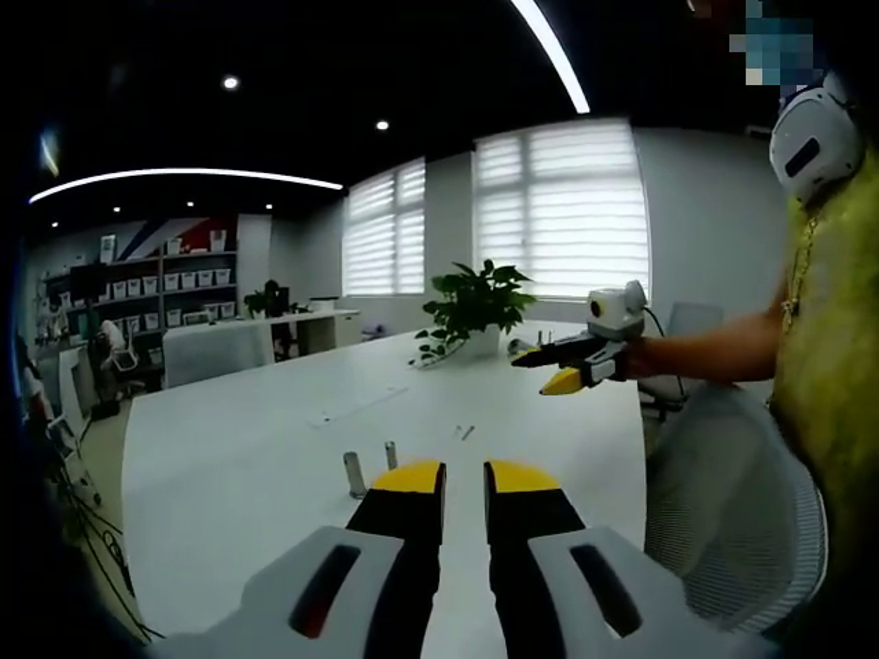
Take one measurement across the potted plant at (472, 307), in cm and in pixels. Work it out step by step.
Real size ≈ 36.5 cm
Edge pixels: (431, 314), (534, 299)
Size in the image = sqrt((534 - 431)^2 + (314 - 299)^2) = 104 px
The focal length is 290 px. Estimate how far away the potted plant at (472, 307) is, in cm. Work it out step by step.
Depth = focal length * real size / size in the image = 290 * 36.5 / 104 = 101.8 cm
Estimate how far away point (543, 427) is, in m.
0.519
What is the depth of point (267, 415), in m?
0.530
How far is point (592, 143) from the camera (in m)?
2.068
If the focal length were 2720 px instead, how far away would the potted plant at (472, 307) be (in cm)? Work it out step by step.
Depth = focal length * real size / size in the image = 2720 * 36.5 / 104 = 954.6 cm
